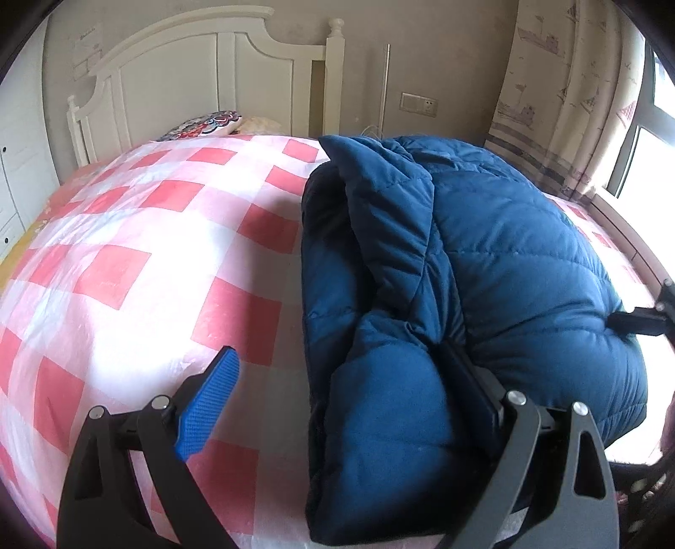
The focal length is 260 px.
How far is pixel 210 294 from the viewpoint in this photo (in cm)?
17.4

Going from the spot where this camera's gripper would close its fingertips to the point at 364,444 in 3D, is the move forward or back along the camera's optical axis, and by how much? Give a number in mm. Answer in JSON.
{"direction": "back", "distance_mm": 54}

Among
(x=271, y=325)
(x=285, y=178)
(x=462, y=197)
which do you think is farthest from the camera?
(x=285, y=178)

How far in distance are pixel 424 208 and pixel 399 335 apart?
0.237ft

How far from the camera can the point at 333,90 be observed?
826 millimetres

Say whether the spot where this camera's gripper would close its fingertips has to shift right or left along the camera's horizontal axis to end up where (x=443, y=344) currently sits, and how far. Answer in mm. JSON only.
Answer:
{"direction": "right", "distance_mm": 48}

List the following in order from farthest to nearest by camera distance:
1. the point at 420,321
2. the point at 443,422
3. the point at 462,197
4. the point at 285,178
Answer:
the point at 285,178 → the point at 462,197 → the point at 420,321 → the point at 443,422

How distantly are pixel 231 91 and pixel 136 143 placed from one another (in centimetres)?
57.3

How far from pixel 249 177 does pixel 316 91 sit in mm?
831

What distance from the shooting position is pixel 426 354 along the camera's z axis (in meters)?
0.107

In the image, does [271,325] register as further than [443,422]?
Yes

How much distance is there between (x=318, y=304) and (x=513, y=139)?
39.71 inches

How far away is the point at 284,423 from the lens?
0.136 metres

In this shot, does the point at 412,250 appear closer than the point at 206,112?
Yes

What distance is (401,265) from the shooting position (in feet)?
0.414

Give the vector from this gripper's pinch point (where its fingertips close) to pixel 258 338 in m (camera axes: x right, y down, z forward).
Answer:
(-0.053, 0.005, 0.039)

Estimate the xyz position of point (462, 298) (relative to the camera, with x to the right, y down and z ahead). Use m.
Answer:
(0.062, 0.010, 0.119)

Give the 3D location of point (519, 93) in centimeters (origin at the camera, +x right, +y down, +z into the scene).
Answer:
(65.3, -66.4, 57.7)

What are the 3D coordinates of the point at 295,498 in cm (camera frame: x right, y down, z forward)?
(-2.3, 12.1, 10.5)

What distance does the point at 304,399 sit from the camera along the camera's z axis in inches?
5.94

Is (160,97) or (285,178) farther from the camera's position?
(160,97)

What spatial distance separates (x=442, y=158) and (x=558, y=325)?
145 millimetres

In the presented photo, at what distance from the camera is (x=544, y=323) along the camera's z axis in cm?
10.0

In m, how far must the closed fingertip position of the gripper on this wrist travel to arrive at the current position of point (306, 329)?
0.018

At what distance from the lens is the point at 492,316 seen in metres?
0.111

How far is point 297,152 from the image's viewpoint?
39.4 centimetres

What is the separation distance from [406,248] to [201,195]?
212 mm
